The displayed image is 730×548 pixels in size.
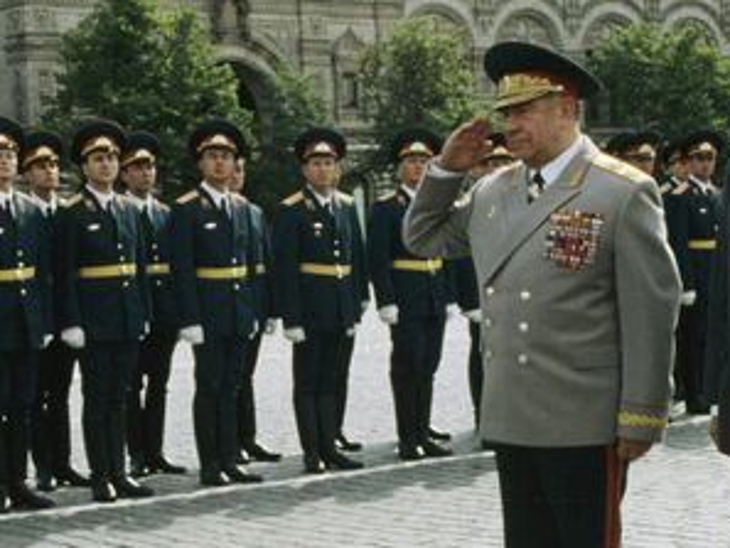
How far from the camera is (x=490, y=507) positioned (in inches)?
419

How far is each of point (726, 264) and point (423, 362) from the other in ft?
24.1

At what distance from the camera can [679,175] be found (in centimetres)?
1559

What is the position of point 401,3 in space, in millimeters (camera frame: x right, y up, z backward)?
(1187, 8846, -62728)

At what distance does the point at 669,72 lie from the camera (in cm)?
6238

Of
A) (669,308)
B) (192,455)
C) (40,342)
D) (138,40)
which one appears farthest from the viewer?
(138,40)

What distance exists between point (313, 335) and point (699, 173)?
4390mm

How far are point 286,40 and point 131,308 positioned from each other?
48.1 m

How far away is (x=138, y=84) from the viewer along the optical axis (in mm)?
47930

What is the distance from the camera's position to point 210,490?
1173 cm

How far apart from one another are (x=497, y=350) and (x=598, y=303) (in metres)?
0.39

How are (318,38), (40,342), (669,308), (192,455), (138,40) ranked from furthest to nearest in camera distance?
(318,38) → (138,40) → (192,455) → (40,342) → (669,308)

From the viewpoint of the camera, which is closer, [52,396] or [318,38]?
[52,396]

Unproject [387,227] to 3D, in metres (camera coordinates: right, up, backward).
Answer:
(0.15, 0.33, -13.32)

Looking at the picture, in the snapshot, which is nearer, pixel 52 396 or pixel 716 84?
pixel 52 396

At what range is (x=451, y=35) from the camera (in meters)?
58.1

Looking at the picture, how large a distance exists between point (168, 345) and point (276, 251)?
98 cm

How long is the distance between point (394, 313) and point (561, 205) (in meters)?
7.41

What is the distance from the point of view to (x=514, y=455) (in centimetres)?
599

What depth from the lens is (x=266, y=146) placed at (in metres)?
53.1

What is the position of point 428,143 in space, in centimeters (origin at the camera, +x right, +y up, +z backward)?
(41, 84, -1226)

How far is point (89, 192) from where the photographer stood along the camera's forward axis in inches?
468
